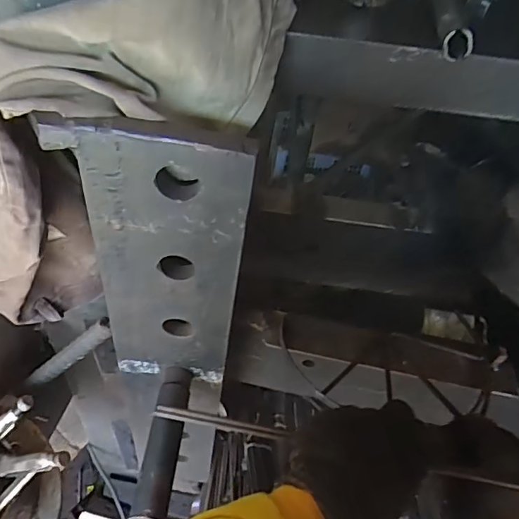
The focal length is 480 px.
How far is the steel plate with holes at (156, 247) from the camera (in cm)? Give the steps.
Edges: (143, 121), (143, 373)
Physical size ≈ 23.0 cm
Size in the image = 373 - 121 = 252 px
Distance from the camera = focal length × physical size / size in the image = 480 × 23.0 / 252 = 43.8 cm
